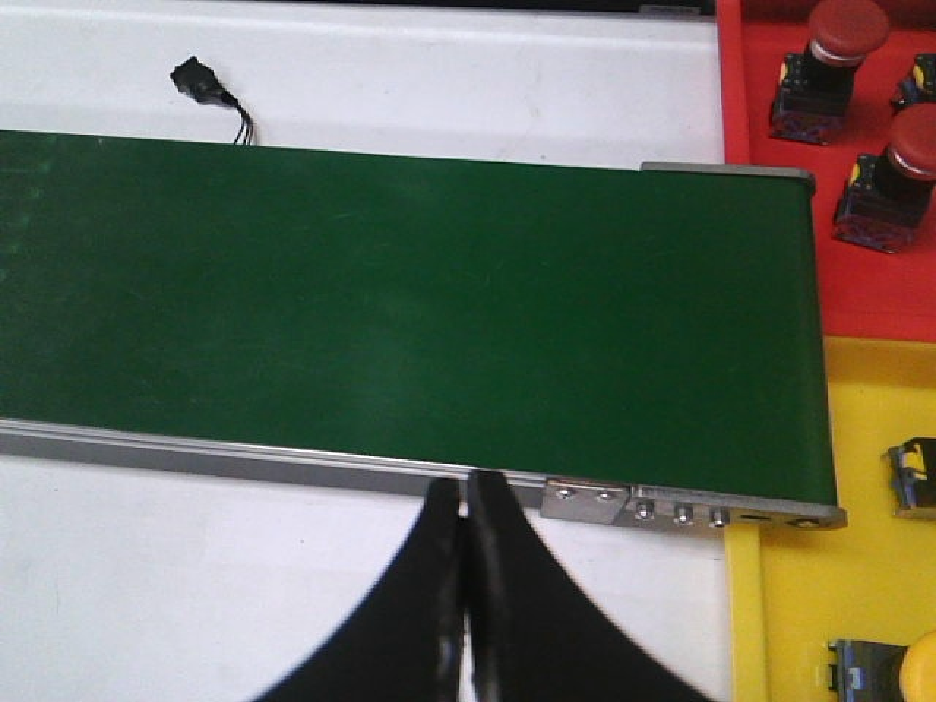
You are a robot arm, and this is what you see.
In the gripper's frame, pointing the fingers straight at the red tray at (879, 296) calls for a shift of 21 centimeters to the right and 4 centimeters down.
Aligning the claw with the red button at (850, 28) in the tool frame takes 19 centimeters to the right and 9 centimeters up.
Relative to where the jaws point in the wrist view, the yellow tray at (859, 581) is 15 centimeters down.
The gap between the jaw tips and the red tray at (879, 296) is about 34 centimeters.
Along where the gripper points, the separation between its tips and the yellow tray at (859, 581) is 17 centimeters.
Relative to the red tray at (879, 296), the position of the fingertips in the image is lower.
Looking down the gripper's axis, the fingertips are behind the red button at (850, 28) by 29 centimeters.
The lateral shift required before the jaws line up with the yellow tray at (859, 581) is 17 centimeters to the right.
